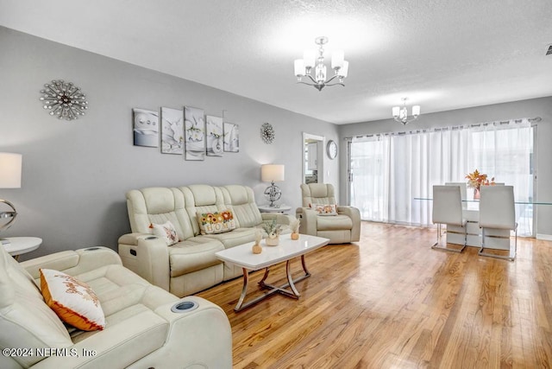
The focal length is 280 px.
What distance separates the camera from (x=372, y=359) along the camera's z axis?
5.83 ft

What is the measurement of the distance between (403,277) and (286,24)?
2897 millimetres

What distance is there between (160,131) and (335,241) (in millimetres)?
3135

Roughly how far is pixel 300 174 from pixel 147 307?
4673mm

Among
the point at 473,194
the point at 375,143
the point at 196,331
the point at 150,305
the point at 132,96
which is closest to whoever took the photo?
the point at 196,331

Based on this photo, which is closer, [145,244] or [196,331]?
[196,331]

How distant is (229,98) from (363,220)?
4500 mm

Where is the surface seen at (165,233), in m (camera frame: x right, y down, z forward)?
(-1.17, 0.52, 2.93)

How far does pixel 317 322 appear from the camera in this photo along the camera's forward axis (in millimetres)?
2209

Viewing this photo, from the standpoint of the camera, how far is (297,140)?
19.3 feet

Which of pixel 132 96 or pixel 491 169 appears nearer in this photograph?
pixel 132 96

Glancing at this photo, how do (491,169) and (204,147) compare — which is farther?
(491,169)

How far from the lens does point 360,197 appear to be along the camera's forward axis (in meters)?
7.03

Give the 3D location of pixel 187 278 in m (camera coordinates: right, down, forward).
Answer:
(-0.86, 0.92, 2.69)

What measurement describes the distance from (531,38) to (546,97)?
9.98 feet

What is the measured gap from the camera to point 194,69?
3.44 m

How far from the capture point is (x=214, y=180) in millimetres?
4230

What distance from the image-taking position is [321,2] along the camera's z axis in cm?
207

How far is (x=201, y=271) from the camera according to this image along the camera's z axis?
2.80m

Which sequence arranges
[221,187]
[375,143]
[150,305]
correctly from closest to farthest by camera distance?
[150,305] → [221,187] → [375,143]

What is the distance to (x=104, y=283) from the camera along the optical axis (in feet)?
6.27

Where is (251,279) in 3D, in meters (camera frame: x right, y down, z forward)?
(-0.28, 1.08, 3.14)

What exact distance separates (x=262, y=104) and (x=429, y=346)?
167 inches
